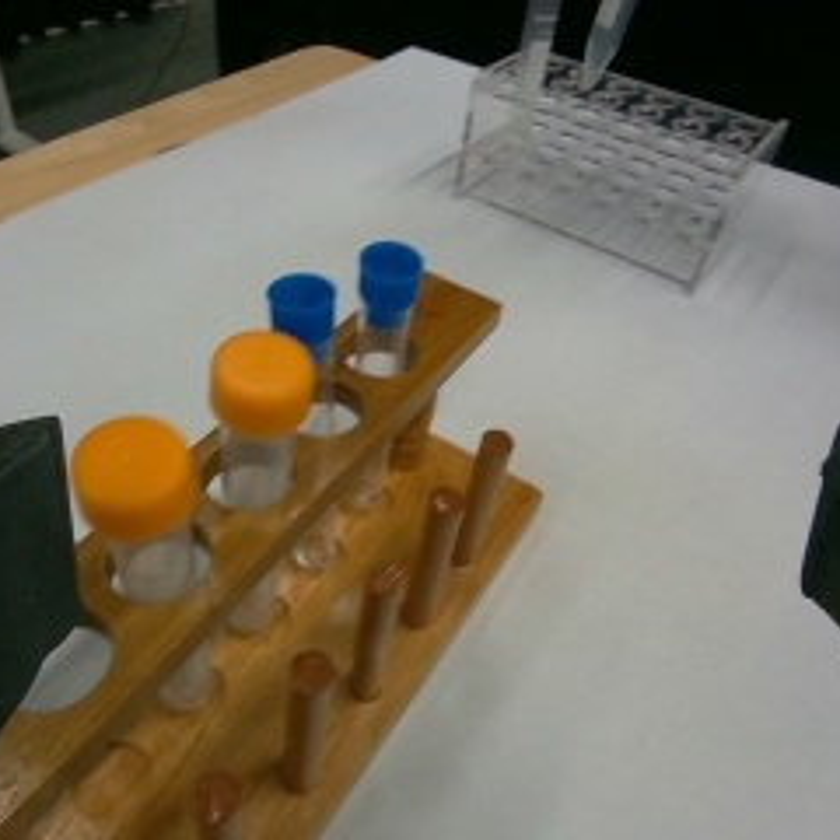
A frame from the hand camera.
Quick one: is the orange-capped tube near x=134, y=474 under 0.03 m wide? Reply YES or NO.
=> YES
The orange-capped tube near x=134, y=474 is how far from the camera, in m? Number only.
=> 0.130
